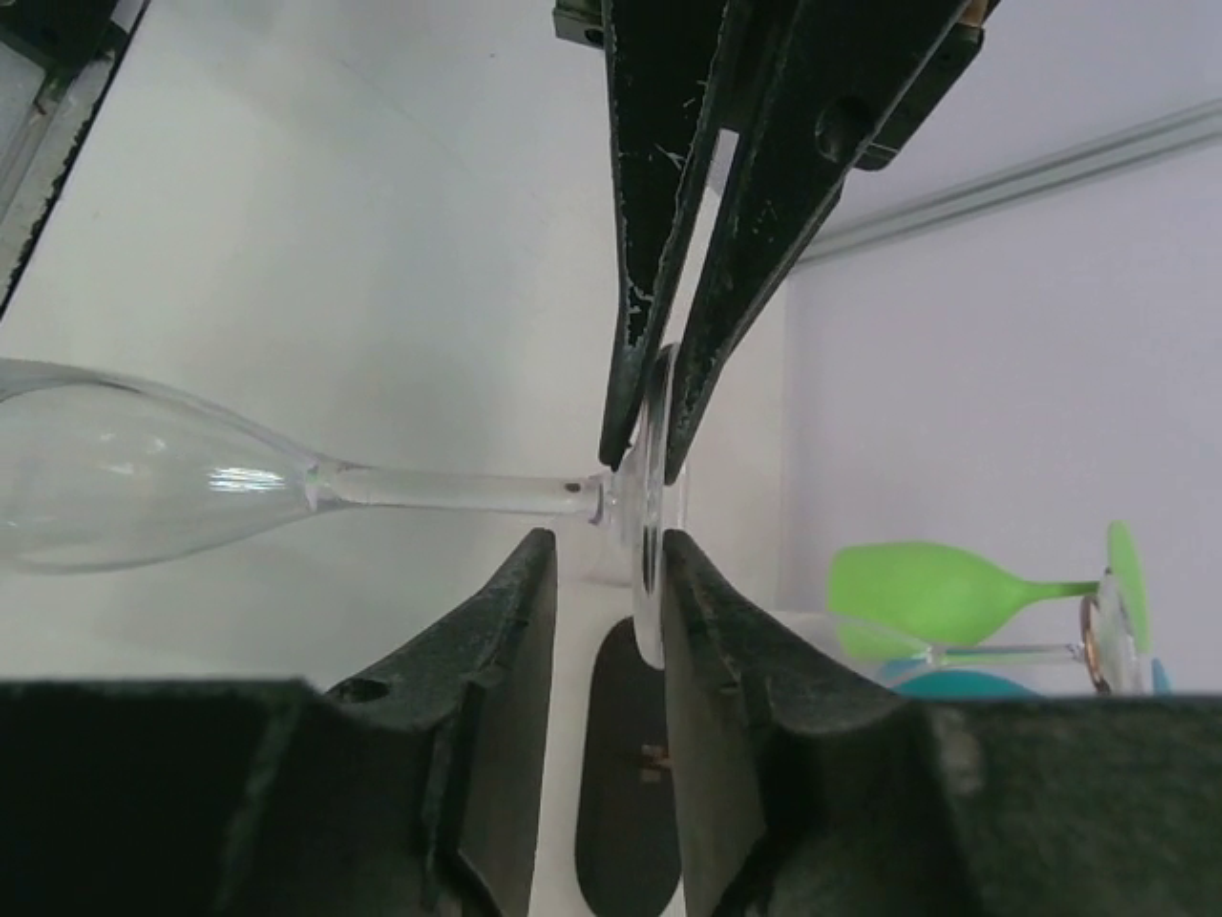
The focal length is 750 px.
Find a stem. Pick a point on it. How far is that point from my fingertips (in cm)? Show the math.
Where the fingertips would meet: at (607, 542), depth ≈ 14.9 cm
Stem: at (340, 486), depth ≈ 17.2 cm
Ahead = object depth − fingertip depth = 17.2 − 14.9 = 2.3 cm
Right of the fingertips ≈ -6.2 cm
Down from the fingertips ≈ -1.0 cm
Straight-line distance = √(ahead² + right² + down²) = √(2.3² + (-6.2)² + (-1.0)²) = 6.7 cm
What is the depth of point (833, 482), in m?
0.855
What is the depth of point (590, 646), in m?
0.552
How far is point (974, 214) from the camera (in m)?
0.867
